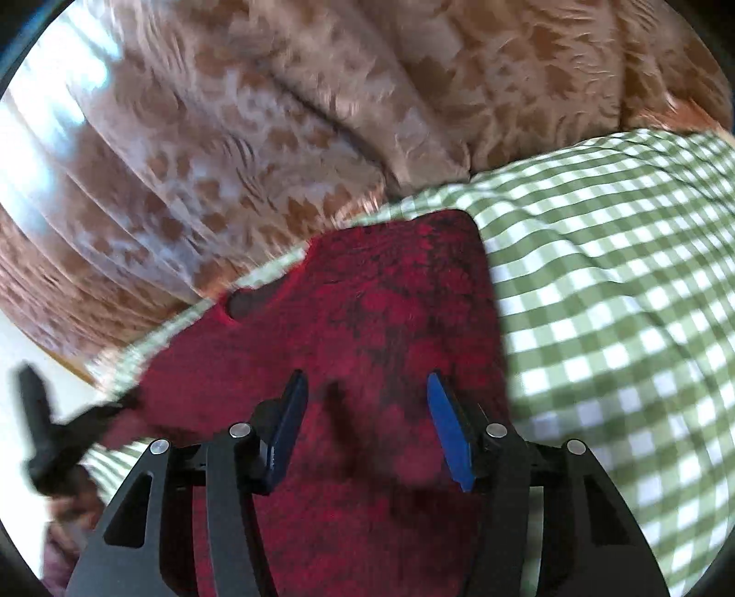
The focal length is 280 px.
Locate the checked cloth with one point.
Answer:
(620, 322)

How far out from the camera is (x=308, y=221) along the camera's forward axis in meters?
0.374

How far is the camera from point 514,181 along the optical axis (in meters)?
0.231

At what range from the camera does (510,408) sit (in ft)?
0.482

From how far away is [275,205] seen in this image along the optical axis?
1.129 feet

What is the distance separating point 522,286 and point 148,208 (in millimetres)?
470

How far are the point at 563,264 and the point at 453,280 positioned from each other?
3.42 inches

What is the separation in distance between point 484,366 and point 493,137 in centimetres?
23.8

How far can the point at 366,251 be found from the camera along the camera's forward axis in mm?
220

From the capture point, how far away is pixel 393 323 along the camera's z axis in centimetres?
16.4

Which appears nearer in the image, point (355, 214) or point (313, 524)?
point (313, 524)

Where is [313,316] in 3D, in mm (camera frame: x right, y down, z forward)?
(-40, 7, 208)

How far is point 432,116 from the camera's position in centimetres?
20.3

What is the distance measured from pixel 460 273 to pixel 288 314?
0.449 feet

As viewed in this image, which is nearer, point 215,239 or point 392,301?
point 392,301

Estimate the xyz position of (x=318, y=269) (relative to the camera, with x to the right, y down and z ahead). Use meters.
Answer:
(-0.043, -0.032, 0.241)

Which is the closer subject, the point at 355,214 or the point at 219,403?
the point at 219,403

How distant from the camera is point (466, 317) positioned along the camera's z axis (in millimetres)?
157
